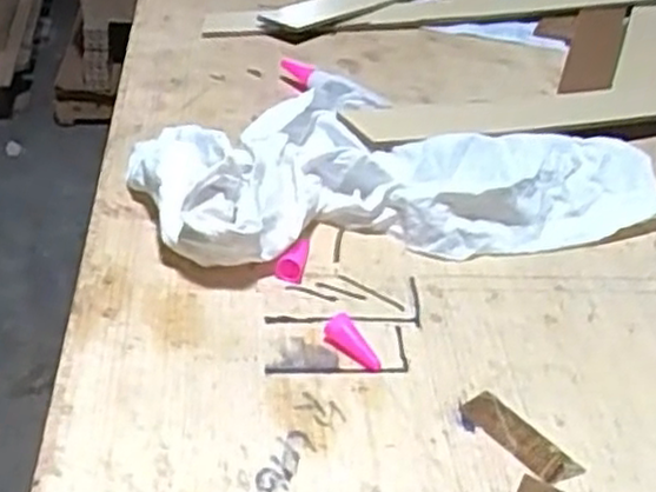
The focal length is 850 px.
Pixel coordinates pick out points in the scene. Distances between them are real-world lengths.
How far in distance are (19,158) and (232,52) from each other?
55.20 inches

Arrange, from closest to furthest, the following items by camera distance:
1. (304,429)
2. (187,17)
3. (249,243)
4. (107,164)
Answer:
(304,429), (249,243), (107,164), (187,17)

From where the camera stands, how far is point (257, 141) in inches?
19.17

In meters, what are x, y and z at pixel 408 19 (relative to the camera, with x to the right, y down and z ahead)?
(0.071, -0.200, 0.754)

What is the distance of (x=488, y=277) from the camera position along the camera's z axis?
49.1 centimetres

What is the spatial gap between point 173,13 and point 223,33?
0.157 ft

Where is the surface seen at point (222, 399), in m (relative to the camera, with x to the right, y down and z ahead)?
(-0.051, 0.074, 0.408)

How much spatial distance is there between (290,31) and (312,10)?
0.133 feet

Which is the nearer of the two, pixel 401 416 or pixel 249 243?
pixel 401 416

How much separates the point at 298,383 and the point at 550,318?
147 mm

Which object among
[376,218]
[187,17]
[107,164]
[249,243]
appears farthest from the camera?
[187,17]

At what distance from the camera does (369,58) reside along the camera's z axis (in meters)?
0.688

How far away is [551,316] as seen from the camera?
469 mm

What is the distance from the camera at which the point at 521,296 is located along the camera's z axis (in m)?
0.480

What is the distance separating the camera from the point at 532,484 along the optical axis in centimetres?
38.2

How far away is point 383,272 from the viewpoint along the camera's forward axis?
1.596 ft

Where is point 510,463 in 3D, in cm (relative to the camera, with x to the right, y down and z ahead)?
(8.3, 9.8, 38.9)

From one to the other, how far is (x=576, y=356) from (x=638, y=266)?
0.096 metres

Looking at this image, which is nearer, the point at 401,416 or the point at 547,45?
the point at 401,416

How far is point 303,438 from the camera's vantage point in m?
0.392

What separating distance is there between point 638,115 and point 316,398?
1.136 feet

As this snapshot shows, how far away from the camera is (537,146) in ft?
1.793
